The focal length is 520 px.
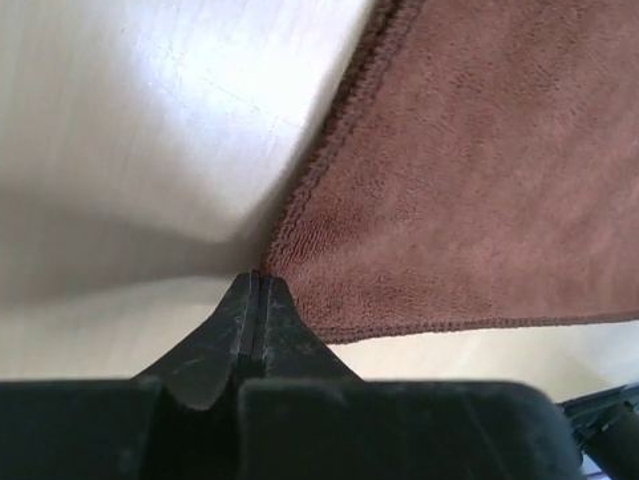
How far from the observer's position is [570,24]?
153mm

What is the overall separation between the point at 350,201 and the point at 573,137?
91 millimetres

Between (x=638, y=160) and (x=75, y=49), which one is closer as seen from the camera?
(x=75, y=49)

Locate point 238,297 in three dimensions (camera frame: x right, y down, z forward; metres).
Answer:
(-0.019, 0.013, 0.121)

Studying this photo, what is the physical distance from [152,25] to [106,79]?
0.57 inches

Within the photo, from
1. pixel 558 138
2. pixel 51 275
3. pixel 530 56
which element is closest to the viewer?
pixel 51 275

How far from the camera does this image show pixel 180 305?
6.08 inches

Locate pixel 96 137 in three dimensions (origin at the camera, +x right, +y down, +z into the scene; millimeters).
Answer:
(-49, -23, 111)

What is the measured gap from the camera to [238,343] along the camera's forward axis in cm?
9.3

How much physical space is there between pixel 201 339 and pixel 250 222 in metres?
0.06

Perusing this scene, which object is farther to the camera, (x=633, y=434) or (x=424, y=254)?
(x=633, y=434)

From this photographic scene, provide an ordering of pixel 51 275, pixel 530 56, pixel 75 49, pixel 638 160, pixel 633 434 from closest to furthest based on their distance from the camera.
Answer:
1. pixel 75 49
2. pixel 51 275
3. pixel 530 56
4. pixel 638 160
5. pixel 633 434

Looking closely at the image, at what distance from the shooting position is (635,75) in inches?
7.19

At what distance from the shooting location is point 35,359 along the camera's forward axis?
0.14 m

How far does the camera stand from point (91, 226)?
0.12m

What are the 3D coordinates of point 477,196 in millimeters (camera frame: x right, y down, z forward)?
(53, -15, 180)

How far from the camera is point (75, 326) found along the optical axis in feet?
0.46

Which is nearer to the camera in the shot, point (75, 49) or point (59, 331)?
point (75, 49)

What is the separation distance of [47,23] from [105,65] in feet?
0.04

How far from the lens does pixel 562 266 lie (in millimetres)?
244

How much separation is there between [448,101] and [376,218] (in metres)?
0.04

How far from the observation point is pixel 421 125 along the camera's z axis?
14.9 cm
